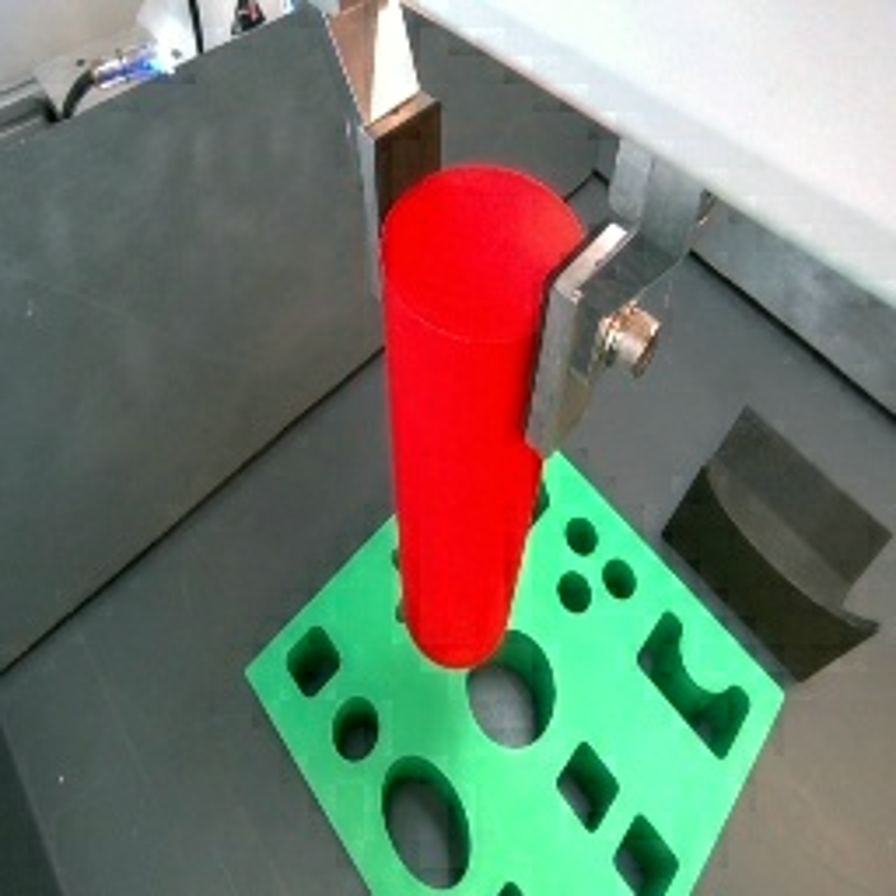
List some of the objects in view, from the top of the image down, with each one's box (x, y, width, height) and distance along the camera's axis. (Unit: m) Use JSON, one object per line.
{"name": "black curved block", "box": [665, 410, 224, 269], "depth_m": 0.427}
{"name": "green board with holes", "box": [248, 455, 536, 441], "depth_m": 0.316}

